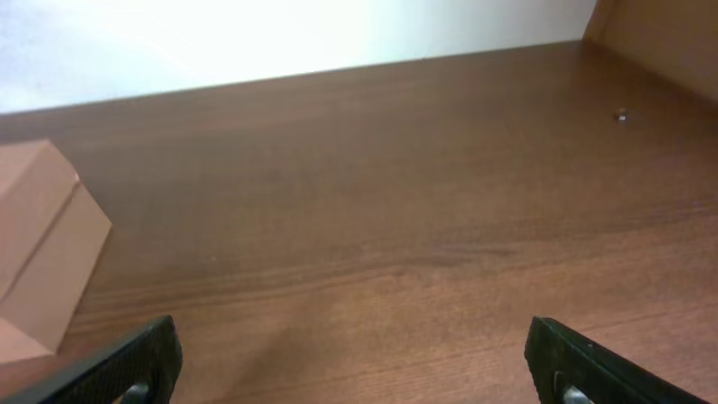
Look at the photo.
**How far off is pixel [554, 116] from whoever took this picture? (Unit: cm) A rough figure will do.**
47 cm

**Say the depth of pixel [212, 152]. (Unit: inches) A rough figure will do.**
18 in

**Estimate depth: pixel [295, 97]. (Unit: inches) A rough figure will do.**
21 in

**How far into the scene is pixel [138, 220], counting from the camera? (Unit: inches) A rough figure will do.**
14 in

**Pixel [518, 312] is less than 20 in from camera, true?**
yes

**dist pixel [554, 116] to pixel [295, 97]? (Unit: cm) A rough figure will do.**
36 cm

